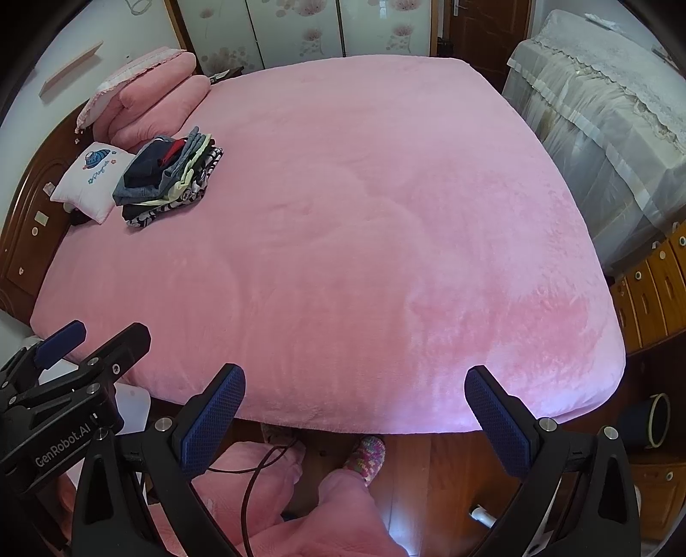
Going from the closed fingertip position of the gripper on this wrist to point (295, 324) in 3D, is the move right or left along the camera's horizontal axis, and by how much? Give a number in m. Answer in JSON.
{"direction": "left", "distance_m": 0.099}

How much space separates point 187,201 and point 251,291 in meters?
0.404

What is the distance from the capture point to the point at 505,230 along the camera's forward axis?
50.5 cm

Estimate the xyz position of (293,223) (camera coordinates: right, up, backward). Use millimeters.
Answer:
(-123, 149, -549)

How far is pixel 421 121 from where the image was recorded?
27.33 inches

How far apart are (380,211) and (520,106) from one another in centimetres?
192.6

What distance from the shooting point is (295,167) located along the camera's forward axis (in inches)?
24.87

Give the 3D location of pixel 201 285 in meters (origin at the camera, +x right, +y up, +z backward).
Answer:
(-0.324, 0.016, -0.508)

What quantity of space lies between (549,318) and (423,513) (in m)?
1.132

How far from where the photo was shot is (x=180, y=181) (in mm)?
575

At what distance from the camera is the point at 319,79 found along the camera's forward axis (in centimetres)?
91.3

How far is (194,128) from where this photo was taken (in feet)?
2.109

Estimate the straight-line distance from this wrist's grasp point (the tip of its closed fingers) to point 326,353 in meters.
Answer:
0.318

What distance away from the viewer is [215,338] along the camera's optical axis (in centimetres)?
45.9

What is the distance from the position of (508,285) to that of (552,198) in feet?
1.176

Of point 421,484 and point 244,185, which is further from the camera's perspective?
point 421,484

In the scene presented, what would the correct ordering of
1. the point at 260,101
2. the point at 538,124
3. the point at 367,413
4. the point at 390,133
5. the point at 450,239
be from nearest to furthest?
1. the point at 367,413
2. the point at 450,239
3. the point at 390,133
4. the point at 260,101
5. the point at 538,124

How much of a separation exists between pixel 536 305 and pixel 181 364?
0.722m

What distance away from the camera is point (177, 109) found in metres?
0.914

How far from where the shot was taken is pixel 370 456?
1015 millimetres

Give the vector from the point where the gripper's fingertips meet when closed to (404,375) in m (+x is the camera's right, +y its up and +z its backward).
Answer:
(0.087, -0.101, -0.285)

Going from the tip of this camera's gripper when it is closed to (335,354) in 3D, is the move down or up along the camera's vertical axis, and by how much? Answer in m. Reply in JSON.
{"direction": "down", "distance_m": 0.067}

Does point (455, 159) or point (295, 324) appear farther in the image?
point (455, 159)

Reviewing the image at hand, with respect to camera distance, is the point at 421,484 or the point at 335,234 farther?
the point at 421,484

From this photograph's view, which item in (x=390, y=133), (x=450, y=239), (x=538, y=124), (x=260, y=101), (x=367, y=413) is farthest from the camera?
(x=538, y=124)

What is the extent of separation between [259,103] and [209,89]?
0.753m

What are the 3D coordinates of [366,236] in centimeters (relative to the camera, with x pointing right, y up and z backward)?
(3.2, 11.3, -52.4)
